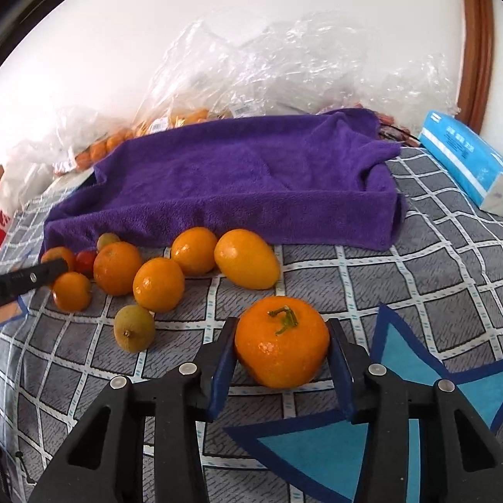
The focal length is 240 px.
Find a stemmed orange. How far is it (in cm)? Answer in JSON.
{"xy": [282, 342], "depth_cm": 8.8}
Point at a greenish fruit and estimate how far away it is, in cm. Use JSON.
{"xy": [134, 328], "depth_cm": 10.5}
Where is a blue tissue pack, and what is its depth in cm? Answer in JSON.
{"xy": [471, 163], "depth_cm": 18.4}
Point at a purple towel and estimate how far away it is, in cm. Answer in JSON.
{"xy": [239, 185], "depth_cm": 21.3}
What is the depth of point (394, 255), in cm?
15.8
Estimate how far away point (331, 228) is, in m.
0.156
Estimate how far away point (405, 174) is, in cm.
23.2
